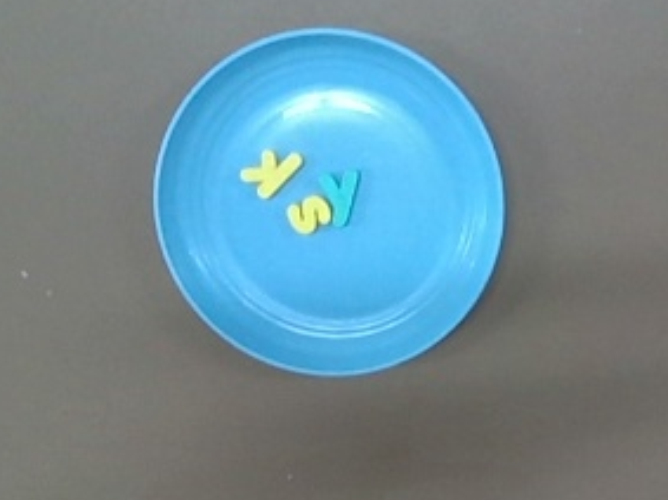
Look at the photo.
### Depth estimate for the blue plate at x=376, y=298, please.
545 mm.

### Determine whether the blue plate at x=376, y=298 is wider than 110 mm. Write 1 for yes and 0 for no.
1

